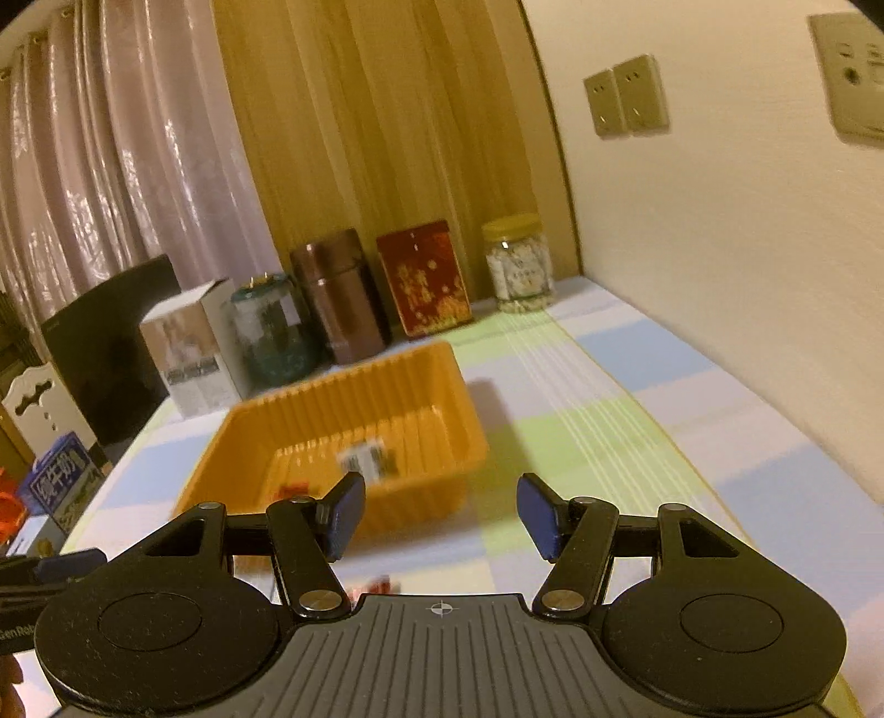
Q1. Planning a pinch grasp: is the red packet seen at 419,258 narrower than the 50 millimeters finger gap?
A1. no

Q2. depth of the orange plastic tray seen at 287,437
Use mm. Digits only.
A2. 453

